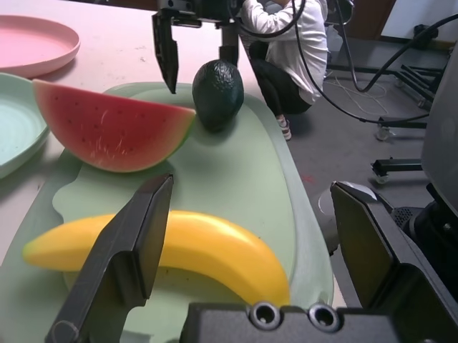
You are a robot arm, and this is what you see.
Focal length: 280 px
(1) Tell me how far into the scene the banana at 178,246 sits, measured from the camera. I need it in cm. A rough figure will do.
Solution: 16
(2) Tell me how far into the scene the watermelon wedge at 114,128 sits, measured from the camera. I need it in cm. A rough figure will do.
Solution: 21
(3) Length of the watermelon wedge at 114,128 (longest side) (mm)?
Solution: 101
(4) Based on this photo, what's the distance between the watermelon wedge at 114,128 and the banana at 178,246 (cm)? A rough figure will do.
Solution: 10
